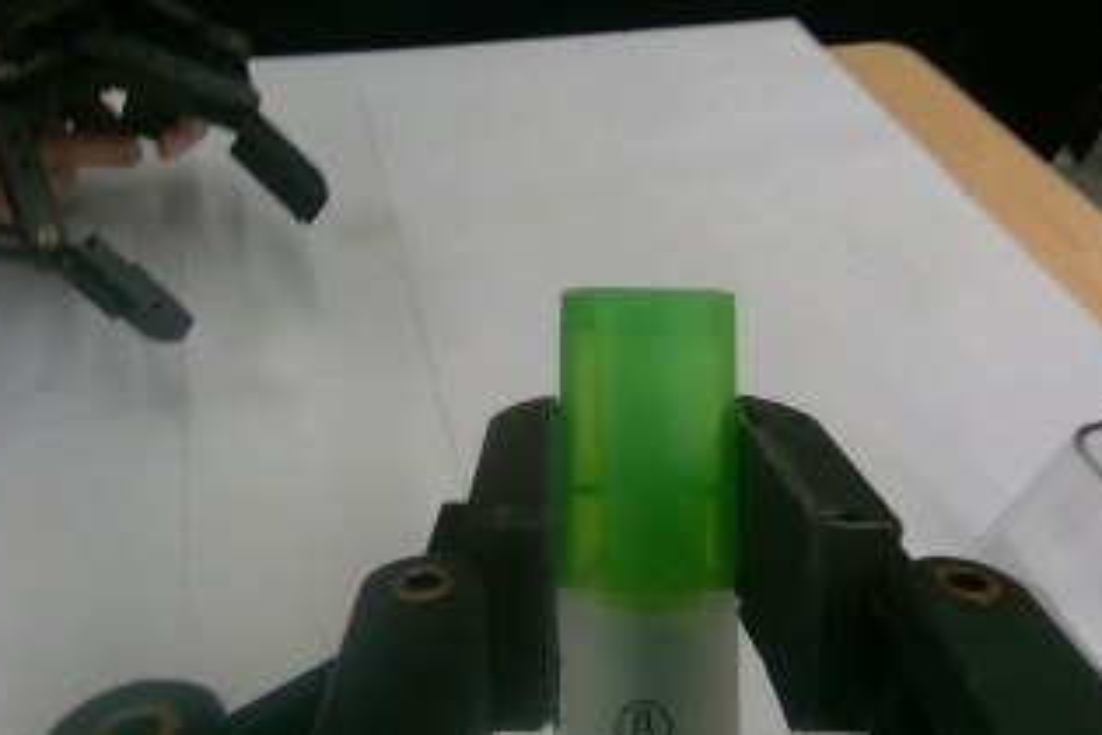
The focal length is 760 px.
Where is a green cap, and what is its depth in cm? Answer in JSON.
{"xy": [645, 337], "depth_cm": 9.7}
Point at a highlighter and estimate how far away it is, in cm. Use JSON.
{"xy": [645, 600], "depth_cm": 9.4}
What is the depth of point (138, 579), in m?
0.236
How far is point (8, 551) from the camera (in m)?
0.238
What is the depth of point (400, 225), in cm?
35.3
